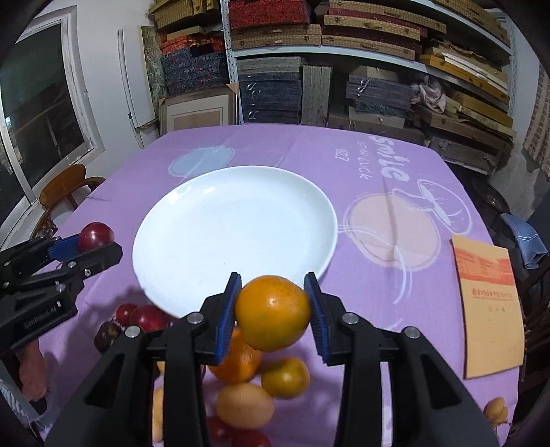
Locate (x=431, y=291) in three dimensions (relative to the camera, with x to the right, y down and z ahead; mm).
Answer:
(193, 78, 193)

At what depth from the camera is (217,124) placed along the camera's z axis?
122.5cm

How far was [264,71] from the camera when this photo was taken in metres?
1.032

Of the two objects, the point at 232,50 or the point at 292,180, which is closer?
the point at 292,180

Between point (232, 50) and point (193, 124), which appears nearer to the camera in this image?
point (232, 50)

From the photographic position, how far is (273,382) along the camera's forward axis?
5.12 inches

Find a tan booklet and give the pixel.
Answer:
[488, 309]

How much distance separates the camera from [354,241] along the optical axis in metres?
0.260

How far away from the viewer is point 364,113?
1.018m

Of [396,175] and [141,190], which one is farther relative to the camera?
[141,190]

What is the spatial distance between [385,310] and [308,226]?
0.462 feet

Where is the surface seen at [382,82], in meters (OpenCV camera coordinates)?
(0.629, -0.823, 0.874)

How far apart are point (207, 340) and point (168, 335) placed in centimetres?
1.4

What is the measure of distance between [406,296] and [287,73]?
1.285 m

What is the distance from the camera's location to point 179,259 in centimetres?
24.9

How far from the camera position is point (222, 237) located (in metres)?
0.272

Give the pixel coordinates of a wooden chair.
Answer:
(65, 189)

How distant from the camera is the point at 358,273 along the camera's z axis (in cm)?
22.7

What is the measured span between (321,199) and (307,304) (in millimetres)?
192
